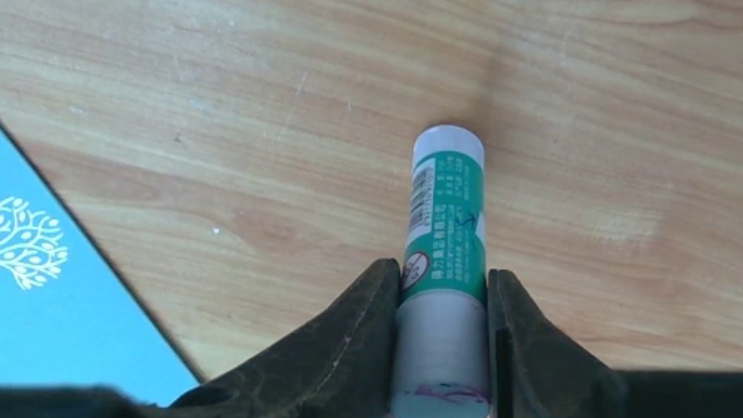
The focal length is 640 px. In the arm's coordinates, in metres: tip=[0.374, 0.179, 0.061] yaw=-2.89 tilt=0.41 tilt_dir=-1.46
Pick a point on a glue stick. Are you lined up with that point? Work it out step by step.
Glue stick: at (441, 314)
Going straight down, the gripper lands at: (442, 276)
Gap right in the picture ≈ 0.000 m
Gap up in the picture ≈ 0.006 m (as if seen from straight overhead; perspective puts the point's pixel below the landing spot)
Picture right, in the arm's axes = (cos(yaw), sin(yaw)) = (cos(-2.89), sin(-2.89)) = (-0.969, -0.249)
Picture up, in the arm's axes = (-sin(yaw), cos(yaw)) = (0.249, -0.969)
Move = gap right × picture right + gap up × picture up = 0.000 × (-0.969, -0.249) + 0.006 × (0.249, -0.969) = (0.001, -0.006) m
Goal = tip + move = (0.374, 0.179) + (0.001, -0.006) = (0.375, 0.173) m
Length of the move = √(0.001² + (-0.006)²) = 0.006 m
Lined up (within 0.02 m)? 0.006 < 0.02, so yes
